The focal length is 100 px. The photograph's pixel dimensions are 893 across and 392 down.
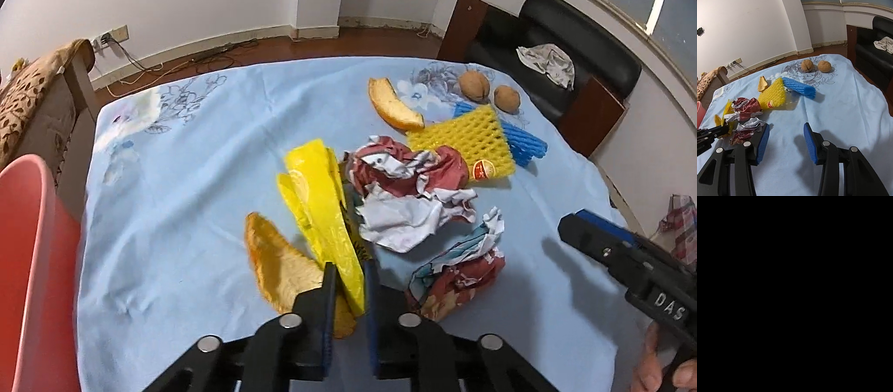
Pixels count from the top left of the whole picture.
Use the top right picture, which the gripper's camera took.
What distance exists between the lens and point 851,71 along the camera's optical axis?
0.219 metres

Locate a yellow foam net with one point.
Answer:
(773, 93)

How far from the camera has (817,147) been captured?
7.2cm

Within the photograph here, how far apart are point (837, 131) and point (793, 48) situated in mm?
1750

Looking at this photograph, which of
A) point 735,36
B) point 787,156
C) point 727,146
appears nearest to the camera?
point 787,156

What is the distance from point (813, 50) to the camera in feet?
5.191

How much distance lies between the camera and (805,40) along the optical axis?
56.49 inches

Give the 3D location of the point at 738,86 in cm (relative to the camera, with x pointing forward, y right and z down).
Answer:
(30.2, -19.9, -4.2)

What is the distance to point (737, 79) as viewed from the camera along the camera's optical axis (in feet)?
5.079

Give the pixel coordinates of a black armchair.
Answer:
(878, 57)

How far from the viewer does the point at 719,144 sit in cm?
16.0

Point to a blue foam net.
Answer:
[799,87]

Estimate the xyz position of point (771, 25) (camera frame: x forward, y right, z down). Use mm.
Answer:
(1227, -358, -1189)

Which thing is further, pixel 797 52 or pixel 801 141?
pixel 797 52

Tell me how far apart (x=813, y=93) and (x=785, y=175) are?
0.155 metres

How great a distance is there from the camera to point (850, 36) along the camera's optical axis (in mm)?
849

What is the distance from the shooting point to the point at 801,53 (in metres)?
1.591

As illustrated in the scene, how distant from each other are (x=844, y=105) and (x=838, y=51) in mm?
1746

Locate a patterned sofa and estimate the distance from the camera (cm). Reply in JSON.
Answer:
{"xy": [706, 82], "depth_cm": 55.6}

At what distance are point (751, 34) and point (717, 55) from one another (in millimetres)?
768

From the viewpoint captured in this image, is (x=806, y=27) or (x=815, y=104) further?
(x=806, y=27)

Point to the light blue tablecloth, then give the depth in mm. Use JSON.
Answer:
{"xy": [842, 112], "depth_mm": 159}
